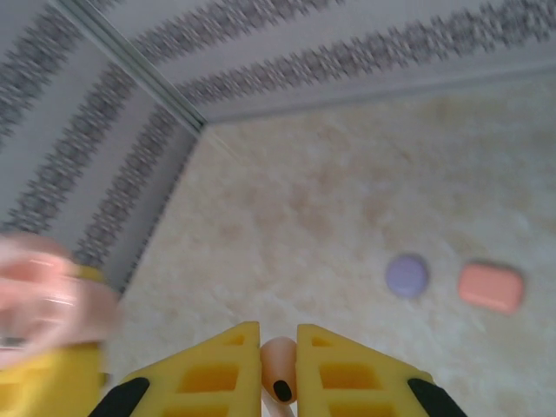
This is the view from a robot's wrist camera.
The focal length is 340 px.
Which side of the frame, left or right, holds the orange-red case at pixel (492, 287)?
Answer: Right
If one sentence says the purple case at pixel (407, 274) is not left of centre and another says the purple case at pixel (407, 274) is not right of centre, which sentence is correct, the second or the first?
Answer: The first
